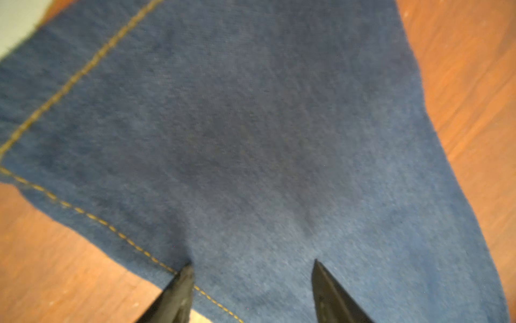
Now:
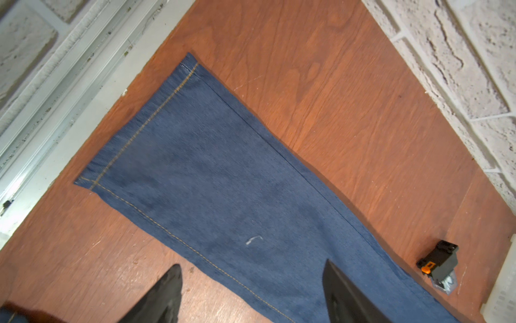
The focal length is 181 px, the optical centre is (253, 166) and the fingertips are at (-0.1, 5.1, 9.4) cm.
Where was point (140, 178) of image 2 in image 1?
[126, 165]
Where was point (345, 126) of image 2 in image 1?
out of view
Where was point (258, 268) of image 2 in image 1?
out of view
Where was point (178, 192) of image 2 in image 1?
[212, 204]
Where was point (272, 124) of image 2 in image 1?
[437, 96]
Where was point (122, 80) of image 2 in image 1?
out of view
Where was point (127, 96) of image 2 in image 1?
out of view
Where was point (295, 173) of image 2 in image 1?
[440, 200]
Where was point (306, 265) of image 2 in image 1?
out of view
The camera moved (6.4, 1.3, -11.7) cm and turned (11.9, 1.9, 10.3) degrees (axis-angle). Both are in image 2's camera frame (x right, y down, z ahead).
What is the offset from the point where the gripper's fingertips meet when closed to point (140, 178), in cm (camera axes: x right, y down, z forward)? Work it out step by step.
In image 1: (126, 165)
Lens distortion: small
Corrected for the turn = (126, 165) rotated by (-11.9, -1.9, -10.3) degrees = (118, 228)
Disparity in y = 228 - 178 = 50 px
Pixels from centre = 228 - 166 = 62 px
Depth = (focal length * move down - pixels from centre * move ahead) / disparity = (181 * 1.3 - 62 * (-11.7)) / 50 = (235.3 - (-725.4)) / 50 = 960.7 / 50 = 19.2 cm
Right of the camera ~ -12.1 cm
Down from the camera ~ 1.1 cm
From the fingertips = (right, down, depth) - fingertips = (-12.1, 1.1, 19.2) - (-0.1, 5.1, 9.4) = (-12.0, -4.0, 9.8) cm
Between the fingers? no
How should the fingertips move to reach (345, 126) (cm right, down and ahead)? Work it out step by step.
In image 1: out of view, so can't triangulate
Depth by eye ~ 25.9 cm
Right of the camera ~ 13.2 cm
Down from the camera ~ -5.4 cm
From the fingertips = (right, down, depth) - fingertips = (13.2, -5.4, 25.9) - (-0.1, 5.1, 9.4) = (13.3, -10.5, 16.5) cm
Between the fingers? no
